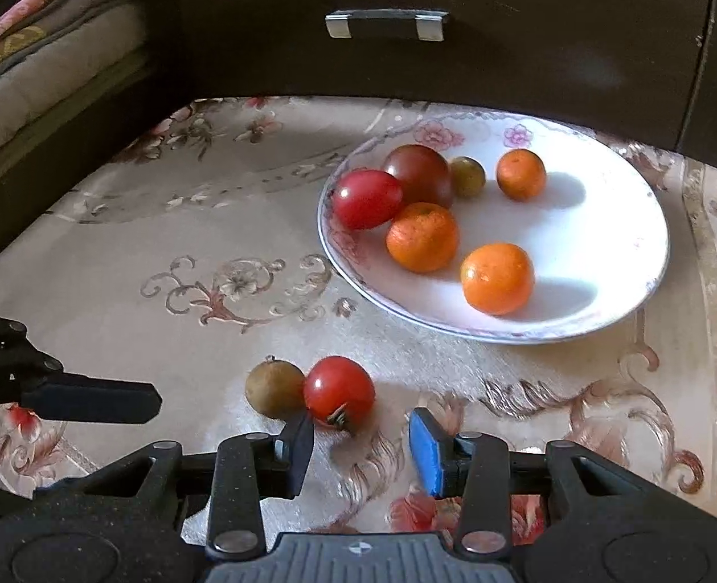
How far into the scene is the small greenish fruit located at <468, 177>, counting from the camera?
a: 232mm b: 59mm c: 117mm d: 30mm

a

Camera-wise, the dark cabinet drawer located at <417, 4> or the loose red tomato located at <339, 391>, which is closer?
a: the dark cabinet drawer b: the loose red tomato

b

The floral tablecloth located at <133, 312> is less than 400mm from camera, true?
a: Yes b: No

a

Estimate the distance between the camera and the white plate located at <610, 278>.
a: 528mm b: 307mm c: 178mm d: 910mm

c

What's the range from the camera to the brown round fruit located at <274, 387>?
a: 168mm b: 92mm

a

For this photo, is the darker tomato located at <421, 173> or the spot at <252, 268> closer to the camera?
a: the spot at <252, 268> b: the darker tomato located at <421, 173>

b

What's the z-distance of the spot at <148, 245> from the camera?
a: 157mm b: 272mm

b

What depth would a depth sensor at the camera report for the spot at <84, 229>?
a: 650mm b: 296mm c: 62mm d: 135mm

b

